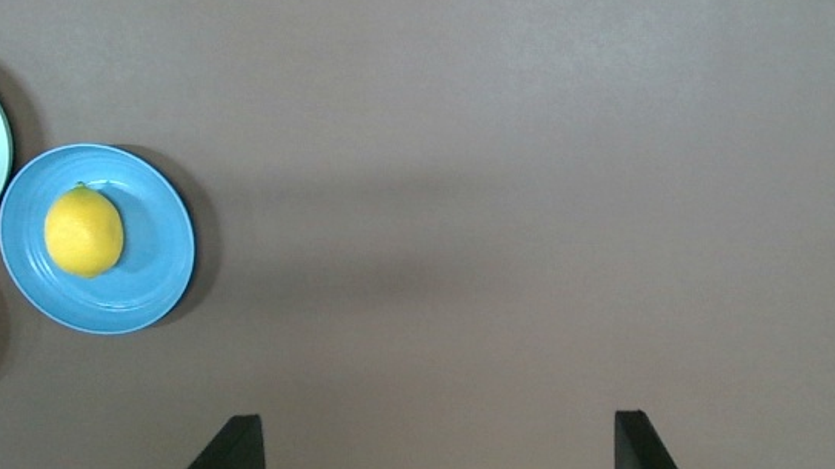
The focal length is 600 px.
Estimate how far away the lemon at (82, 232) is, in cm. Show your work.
True span: about 7.7 cm
Edge pixels: (54, 204), (114, 264)
Span in pixels = sqrt((114 - 54)^2 + (264 - 204)^2) = 85 px
Distance = focal length * true span / span in pixels = 600 * 7.7 / 85 = 54.4 cm
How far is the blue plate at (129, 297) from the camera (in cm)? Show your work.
True span: about 19.7 cm
Edge pixels: (96, 145), (96, 332)
Span in pixels = 332 - 145 = 187 px
Distance = focal length * true span / span in pixels = 600 * 19.7 / 187 = 63.2 cm
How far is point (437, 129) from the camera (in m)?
0.597
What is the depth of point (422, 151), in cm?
60.1
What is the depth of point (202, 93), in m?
0.595
